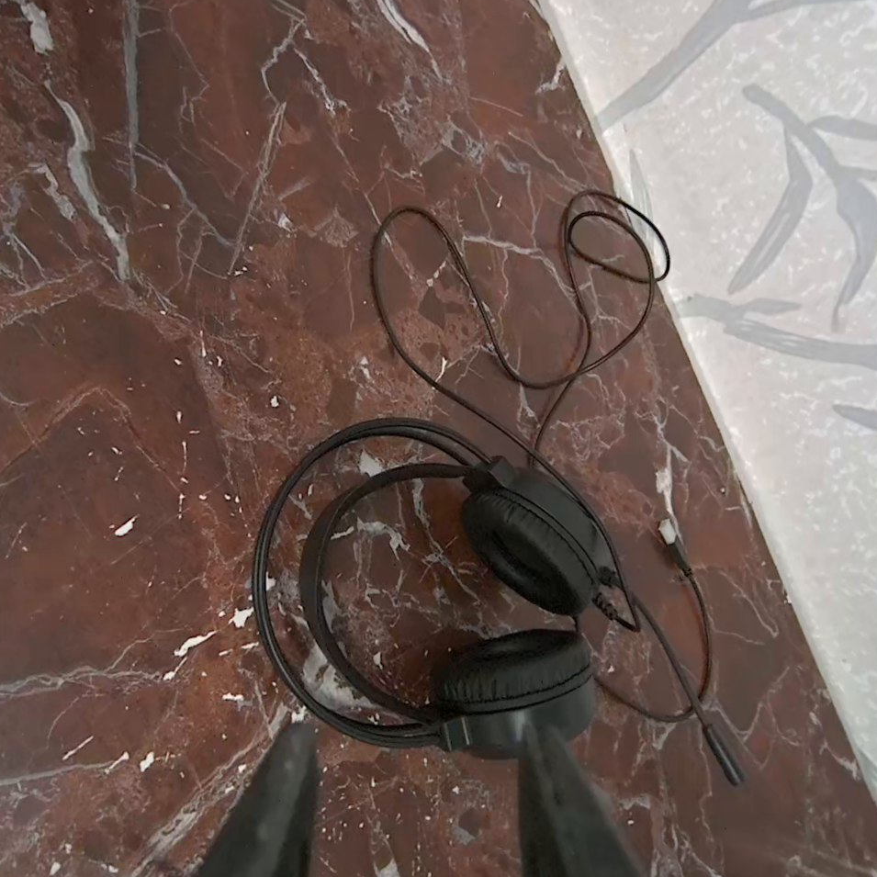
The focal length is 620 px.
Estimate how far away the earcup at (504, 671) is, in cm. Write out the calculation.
True span ≈ 9.3 cm
Endpoints: (433, 686), (588, 655)
Apparent span = √((588 - 433)² + (686 - 655)²) = 158 px
Distance = focal length × true span / apparent span = 620 × 9.3 / 158 = 36.5 cm
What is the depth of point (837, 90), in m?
0.498
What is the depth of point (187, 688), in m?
0.352
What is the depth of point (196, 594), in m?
0.366
